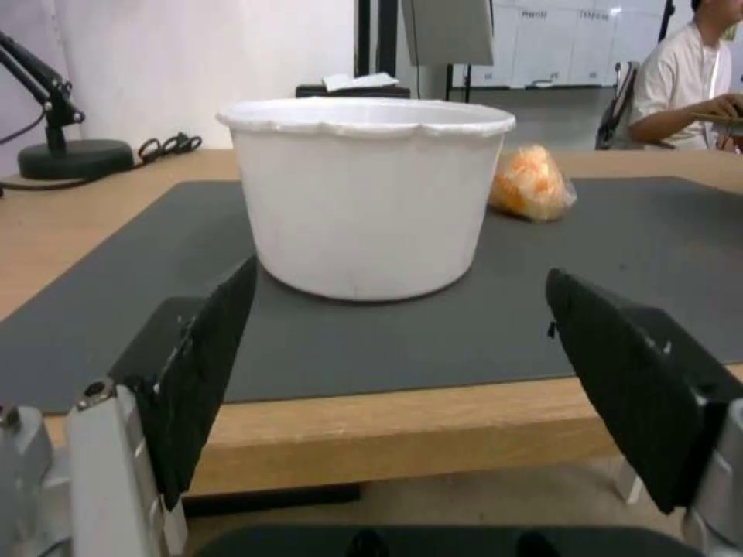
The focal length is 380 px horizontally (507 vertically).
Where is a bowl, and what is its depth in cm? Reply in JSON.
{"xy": [364, 193], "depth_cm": 23.4}
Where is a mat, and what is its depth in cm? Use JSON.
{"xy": [116, 278], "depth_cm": 29.6}
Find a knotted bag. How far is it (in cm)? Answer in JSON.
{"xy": [532, 183], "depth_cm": 40.6}
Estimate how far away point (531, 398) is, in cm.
20.1
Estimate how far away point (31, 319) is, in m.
0.25
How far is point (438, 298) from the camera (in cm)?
28.7
